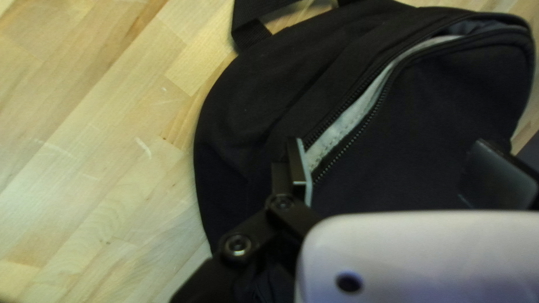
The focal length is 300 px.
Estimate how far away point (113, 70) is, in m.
0.199
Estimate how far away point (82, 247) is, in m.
0.243
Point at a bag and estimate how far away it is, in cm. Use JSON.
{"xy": [394, 120], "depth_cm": 22.2}
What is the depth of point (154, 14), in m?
0.196
